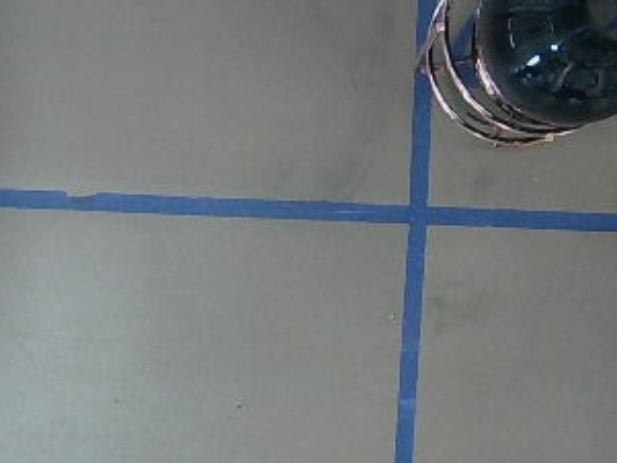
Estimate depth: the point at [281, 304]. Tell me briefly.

Maybe 20.4 inches.

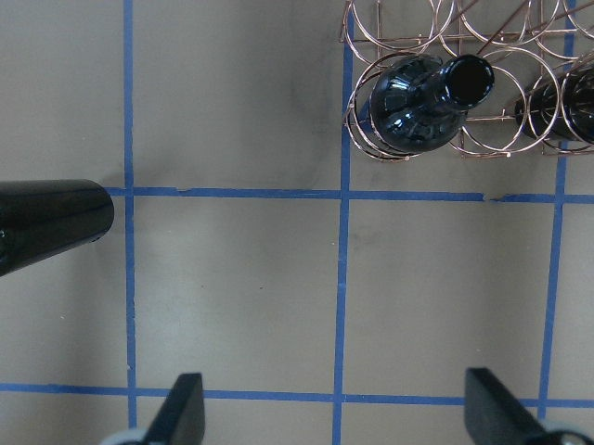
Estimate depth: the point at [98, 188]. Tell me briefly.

Maybe 17.5 inches.

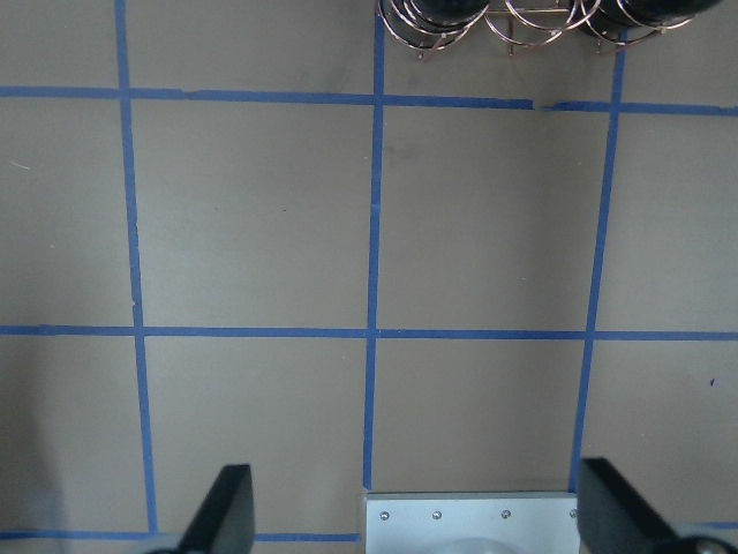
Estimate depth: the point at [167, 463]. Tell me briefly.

Maybe 23.4 inches.

